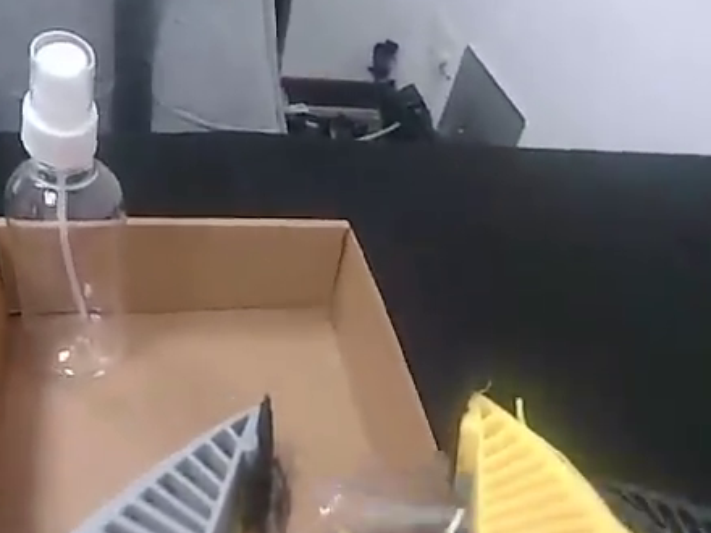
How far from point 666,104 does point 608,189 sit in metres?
0.53

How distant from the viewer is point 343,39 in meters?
1.59

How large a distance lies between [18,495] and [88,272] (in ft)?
0.29

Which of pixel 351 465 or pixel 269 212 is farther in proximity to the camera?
pixel 269 212

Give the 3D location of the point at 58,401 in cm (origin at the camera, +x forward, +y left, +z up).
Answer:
(30.1, 12.2, -5.6)

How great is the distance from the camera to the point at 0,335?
31.5 cm

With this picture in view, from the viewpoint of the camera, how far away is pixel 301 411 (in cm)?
32.0

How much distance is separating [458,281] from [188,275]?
15.2 cm

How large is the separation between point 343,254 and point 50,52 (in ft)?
0.52

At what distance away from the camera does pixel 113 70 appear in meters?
0.56

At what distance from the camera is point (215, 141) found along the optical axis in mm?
468

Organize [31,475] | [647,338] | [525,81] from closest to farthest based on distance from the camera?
[31,475] < [647,338] < [525,81]

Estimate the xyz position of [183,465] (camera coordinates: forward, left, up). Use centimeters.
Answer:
(10.9, 2.6, -3.0)

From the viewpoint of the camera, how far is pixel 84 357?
0.32 m

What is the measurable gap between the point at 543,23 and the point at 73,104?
106.3 centimetres

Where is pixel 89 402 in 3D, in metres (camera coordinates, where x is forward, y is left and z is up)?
(0.304, 0.111, -0.057)

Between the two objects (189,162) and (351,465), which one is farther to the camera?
(189,162)

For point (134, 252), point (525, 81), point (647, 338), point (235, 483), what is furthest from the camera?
point (525, 81)

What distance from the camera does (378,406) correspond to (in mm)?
304

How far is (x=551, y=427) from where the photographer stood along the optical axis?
34.4cm

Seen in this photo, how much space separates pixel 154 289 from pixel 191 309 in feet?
0.07

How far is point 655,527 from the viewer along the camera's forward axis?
5.54 inches

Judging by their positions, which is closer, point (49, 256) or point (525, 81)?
point (49, 256)
